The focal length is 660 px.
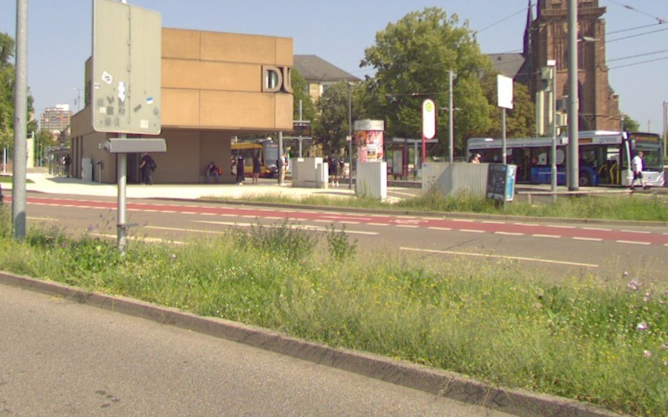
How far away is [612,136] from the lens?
3539cm

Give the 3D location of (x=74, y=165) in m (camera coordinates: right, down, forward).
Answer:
(-18.63, -2.94, 45.36)

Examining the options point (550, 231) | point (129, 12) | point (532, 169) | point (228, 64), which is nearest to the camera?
point (129, 12)

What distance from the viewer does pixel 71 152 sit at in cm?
4800

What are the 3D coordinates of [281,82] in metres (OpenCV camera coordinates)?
(-2.71, -6.28, 33.43)

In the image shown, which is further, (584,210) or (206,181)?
(206,181)

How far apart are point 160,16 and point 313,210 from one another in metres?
11.2

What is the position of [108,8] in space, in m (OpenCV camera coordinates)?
(-2.73, -2.35, 7.52)

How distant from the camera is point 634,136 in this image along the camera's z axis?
35143mm

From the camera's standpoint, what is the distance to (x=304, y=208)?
19.4m

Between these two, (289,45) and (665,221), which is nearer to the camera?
(665,221)

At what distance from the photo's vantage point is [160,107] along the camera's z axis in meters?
8.45

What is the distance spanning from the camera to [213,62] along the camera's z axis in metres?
31.6

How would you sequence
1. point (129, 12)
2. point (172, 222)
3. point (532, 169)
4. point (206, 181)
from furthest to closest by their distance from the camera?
point (532, 169)
point (206, 181)
point (172, 222)
point (129, 12)

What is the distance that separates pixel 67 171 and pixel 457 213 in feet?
115

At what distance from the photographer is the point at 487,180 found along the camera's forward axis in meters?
18.3

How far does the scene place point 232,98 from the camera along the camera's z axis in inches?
1268

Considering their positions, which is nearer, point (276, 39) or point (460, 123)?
point (276, 39)

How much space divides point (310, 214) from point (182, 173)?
18.5 metres

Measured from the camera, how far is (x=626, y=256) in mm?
10794

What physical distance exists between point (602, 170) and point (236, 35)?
1983 cm

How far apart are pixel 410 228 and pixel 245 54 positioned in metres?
20.6

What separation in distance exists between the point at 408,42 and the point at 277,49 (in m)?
49.0
